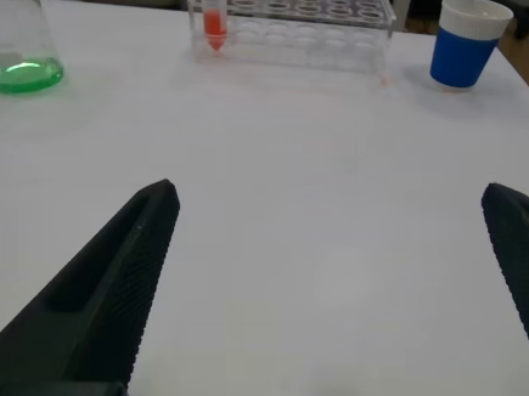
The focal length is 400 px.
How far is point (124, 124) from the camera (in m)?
0.383
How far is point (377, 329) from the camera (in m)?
0.250
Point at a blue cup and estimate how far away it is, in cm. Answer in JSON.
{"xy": [476, 18], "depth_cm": 41.8}
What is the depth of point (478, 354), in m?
0.243
